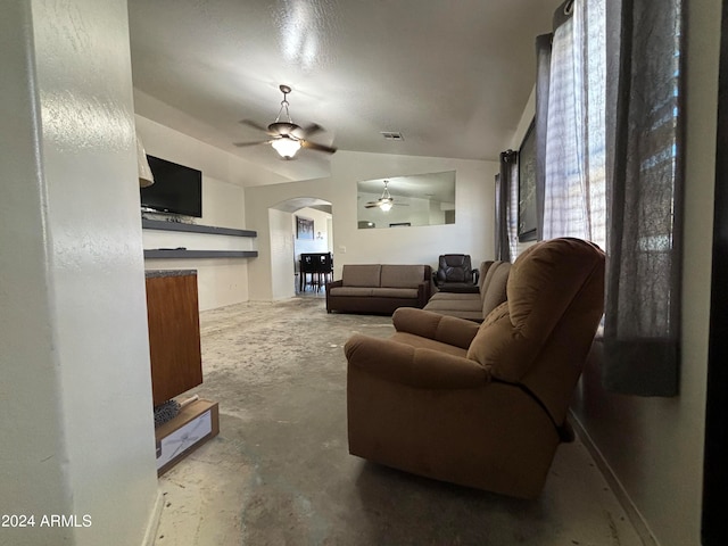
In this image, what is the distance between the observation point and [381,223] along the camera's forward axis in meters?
5.91

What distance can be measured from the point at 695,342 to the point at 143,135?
20.0 feet

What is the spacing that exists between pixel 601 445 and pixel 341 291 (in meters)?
3.97

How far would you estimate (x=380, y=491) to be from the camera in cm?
121

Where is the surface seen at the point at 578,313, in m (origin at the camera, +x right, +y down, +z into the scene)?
(0.76, 0.14, 1.04)

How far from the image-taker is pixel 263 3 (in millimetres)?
2172

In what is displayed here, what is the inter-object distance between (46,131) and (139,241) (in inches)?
21.2

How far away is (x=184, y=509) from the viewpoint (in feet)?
3.76

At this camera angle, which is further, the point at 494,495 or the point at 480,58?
the point at 480,58

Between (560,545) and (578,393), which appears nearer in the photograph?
(560,545)

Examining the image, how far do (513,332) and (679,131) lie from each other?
27.9 inches

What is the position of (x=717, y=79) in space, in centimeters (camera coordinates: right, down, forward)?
(82, -45, 69)

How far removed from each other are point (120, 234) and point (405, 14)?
2.19 m

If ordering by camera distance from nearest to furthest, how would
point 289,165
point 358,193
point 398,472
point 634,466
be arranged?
point 634,466 < point 398,472 < point 358,193 < point 289,165

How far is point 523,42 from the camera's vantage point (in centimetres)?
215

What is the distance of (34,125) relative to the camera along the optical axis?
0.56m

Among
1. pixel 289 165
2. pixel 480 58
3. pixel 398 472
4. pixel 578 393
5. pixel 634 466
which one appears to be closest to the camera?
pixel 634 466

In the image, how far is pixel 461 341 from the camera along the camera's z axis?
1.78 metres

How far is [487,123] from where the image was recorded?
11.8 feet

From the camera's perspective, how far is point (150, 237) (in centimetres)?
442

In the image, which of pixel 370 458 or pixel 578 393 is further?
pixel 578 393

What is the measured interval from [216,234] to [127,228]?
5169mm

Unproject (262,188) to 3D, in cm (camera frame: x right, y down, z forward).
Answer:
(-223, -186, 647)
